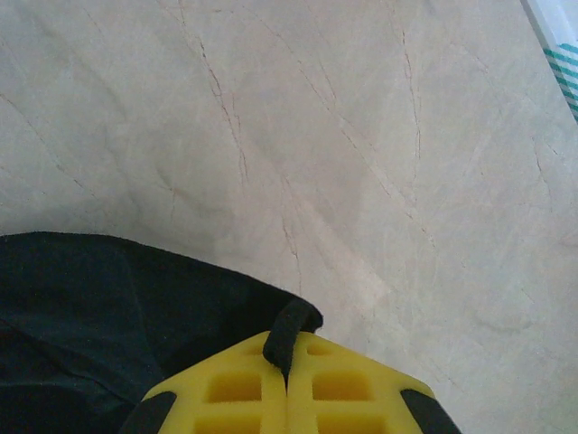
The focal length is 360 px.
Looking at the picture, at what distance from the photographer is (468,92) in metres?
0.225

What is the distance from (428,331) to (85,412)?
220mm

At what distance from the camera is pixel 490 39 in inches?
8.74

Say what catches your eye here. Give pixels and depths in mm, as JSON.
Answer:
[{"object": "t-shirt", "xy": [90, 316], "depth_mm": 172}]

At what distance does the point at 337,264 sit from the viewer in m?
0.221

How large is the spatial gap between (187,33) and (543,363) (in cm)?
36.4

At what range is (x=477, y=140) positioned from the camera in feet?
0.767

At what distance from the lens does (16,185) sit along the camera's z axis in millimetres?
165

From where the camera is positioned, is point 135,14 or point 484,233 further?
point 484,233

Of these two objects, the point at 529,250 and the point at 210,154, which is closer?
the point at 210,154

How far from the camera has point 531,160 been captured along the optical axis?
0.251 m

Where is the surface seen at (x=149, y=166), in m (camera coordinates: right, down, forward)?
(-0.068, -0.026, 0.180)

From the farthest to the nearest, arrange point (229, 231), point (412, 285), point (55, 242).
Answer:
point (412, 285), point (229, 231), point (55, 242)

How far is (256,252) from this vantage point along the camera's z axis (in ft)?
0.671

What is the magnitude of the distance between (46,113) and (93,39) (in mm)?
41

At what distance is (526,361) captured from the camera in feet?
0.951

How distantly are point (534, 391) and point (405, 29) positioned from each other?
310 mm

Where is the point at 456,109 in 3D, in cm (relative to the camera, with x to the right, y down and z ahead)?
(11.0, -6.9, 22.5)
